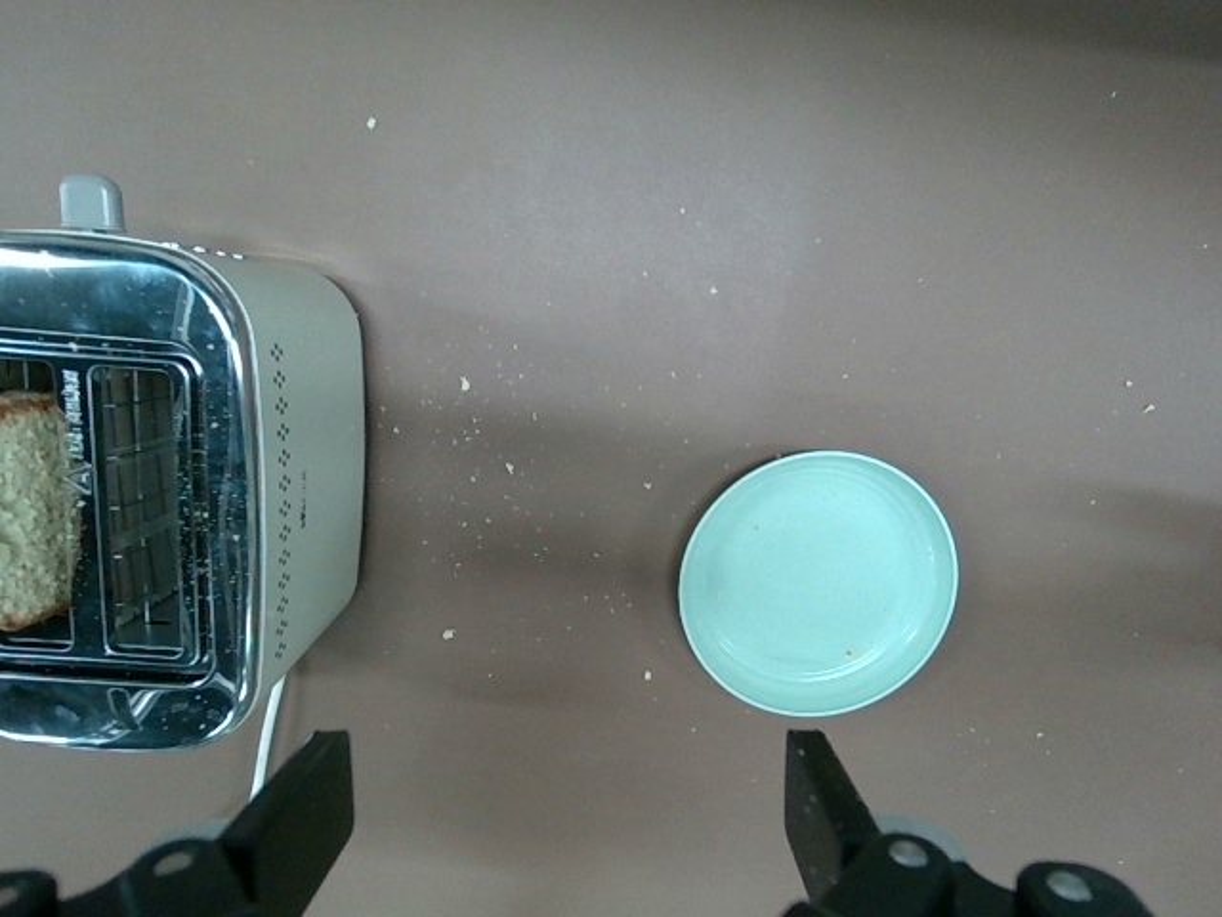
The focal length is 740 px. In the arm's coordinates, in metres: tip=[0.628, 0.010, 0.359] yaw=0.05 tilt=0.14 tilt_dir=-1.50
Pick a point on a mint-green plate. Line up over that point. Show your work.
Mint-green plate: pixel (821, 568)
Where the gripper would land: (600, 438)
Gap right in the picture ≈ 0.158 m
Gap up in the picture ≈ -0.098 m
Picture right, in the arm's axes = (cos(yaw), sin(yaw)) = (cos(0.05), sin(0.05)) = (0.999, 0.050)
Picture up, in the arm's axes = (-sin(yaw), cos(yaw)) = (-0.050, 0.999)
Move = gap right · picture right + gap up · picture up = 0.158 · (0.999, 0.050) + (-0.098) · (-0.050, 0.999) = (0.163, -0.090) m
Goal = tip + move = (0.628, 0.010) + (0.163, -0.090) = (0.791, -0.080) m
Distance to move = √(0.163² + (-0.090)²) = 0.186 m
Lined up to begin with (within 0.02 m)? 0.186 ≥ 0.02, so no
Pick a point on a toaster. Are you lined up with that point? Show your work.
Toaster: pixel (193, 373)
Where the gripper would land: (600, 438)
Gap right in the picture ≈ -0.175 m
Gap up in the picture ≈ 0.069 m
Picture right, in the arm's axes = (cos(yaw), sin(yaw)) = (cos(0.05), sin(0.05)) = (0.999, 0.050)
Picture up, in the arm's axes = (-sin(yaw), cos(yaw)) = (-0.050, 0.999)
Move = gap right · picture right + gap up · picture up = -0.175 · (0.999, 0.050) + 0.069 · (-0.050, 0.999) = (-0.178, 0.060) m
Goal = tip + move = (0.628, 0.010) + (-0.178, 0.060) = (0.450, 0.070) m
Distance to move = √((-0.178)² + 0.060²) = 0.188 m
Lined up (within 0.02 m)? 0.188 ≥ 0.02, so no
